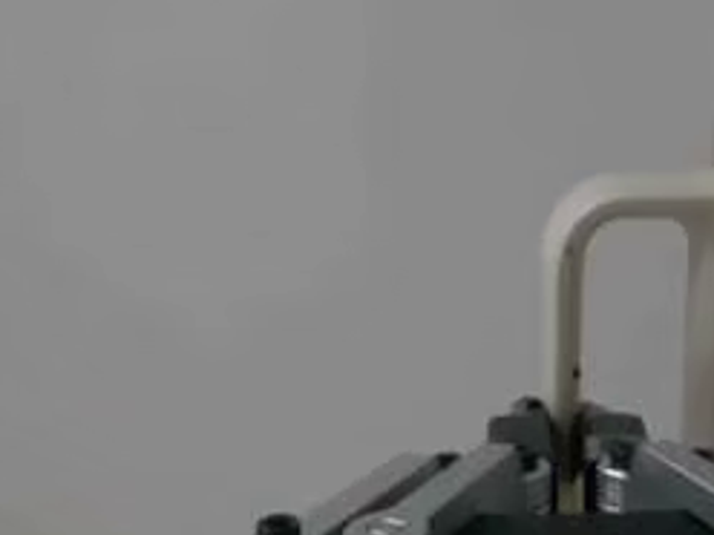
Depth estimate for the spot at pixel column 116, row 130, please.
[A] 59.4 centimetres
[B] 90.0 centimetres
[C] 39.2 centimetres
[A] 59.4 centimetres
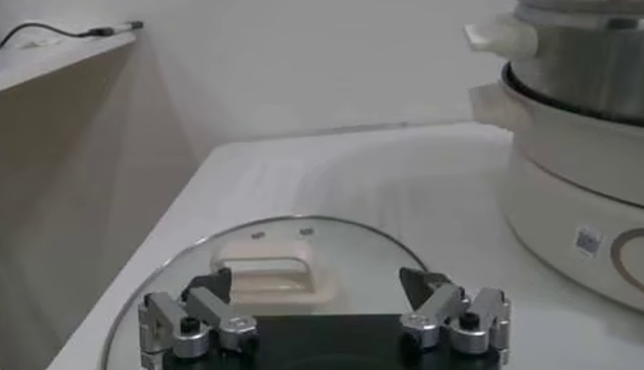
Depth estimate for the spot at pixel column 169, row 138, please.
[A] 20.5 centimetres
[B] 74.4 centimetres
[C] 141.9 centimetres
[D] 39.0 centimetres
[B] 74.4 centimetres
